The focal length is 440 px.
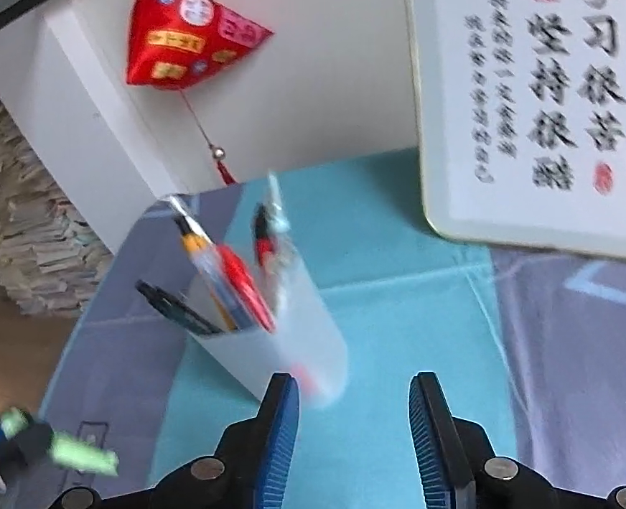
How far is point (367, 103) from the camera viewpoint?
634 mm

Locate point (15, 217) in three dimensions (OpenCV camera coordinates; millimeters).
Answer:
(-898, -117, 1110)

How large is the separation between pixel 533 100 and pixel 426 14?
98mm

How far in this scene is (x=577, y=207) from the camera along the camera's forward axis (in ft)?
0.871

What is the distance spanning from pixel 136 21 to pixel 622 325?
61.6 cm

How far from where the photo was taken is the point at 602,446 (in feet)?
0.613

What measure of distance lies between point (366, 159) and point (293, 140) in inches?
10.87

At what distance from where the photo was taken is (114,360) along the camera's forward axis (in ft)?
1.258

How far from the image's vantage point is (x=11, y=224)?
44.99 inches

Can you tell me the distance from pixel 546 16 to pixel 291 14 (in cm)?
41.1

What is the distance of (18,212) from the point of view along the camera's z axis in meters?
1.087

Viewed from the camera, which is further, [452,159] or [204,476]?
[452,159]

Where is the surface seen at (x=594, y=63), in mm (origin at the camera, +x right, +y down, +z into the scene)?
(177, -126, 223)

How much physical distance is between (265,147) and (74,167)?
0.393 metres

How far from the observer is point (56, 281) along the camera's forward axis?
1297 mm

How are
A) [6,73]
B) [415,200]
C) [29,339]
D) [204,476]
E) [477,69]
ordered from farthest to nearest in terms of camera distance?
[29,339] → [6,73] → [415,200] → [477,69] → [204,476]

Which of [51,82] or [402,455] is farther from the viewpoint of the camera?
[51,82]

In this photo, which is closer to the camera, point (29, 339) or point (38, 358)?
point (38, 358)

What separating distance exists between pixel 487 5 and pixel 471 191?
0.451ft

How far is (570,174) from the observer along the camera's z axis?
261mm

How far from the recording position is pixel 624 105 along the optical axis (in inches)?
8.70

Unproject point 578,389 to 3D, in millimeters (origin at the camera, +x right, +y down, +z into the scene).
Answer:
(154, 79, 216)

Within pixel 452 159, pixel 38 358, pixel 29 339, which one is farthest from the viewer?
pixel 29 339
